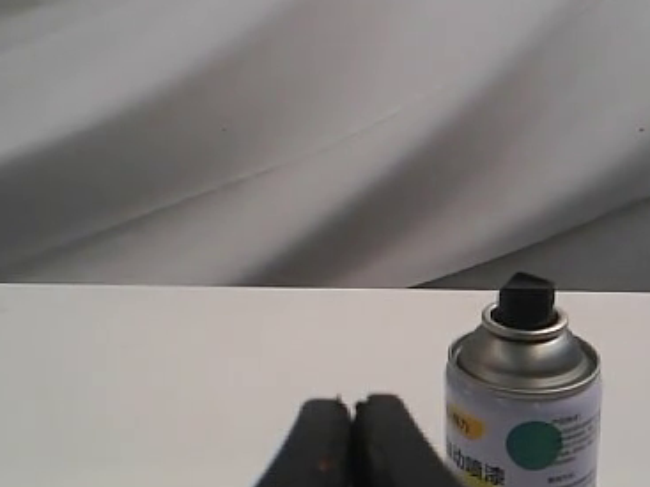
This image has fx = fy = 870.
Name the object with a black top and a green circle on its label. A spray paint can.
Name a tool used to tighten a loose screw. A screwdriver.
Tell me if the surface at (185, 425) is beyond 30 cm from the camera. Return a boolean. True
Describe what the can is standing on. The can is on a white surface.
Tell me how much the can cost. Can't tell from the photo.
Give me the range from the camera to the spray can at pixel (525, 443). Roughly 29.0 cm.
